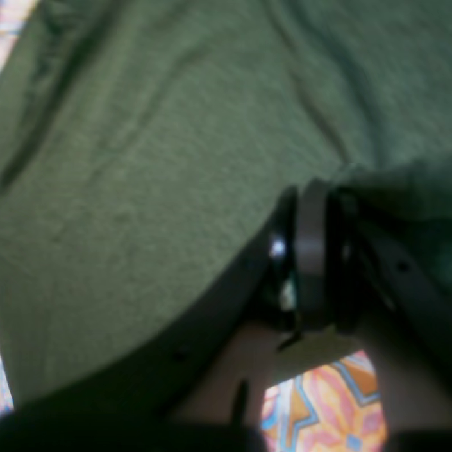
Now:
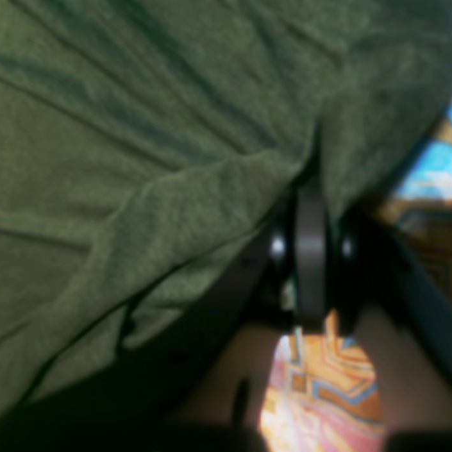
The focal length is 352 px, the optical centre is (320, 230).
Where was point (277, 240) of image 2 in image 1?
on the gripper
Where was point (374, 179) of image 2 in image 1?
moved
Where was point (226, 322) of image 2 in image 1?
on the gripper
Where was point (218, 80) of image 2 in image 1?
out of view
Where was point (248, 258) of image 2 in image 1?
on the gripper
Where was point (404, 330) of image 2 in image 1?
on the gripper
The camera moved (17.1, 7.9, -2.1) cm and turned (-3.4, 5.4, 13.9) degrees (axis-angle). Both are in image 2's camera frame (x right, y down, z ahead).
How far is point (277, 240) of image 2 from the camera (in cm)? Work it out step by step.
Match in image 1: it moves with the camera, so can't triangulate
Estimated depth ≈ 9.1 cm
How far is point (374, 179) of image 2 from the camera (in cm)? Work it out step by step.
Match in image 1: it moved, so can't triangulate
Estimated depth ≈ 9.6 cm
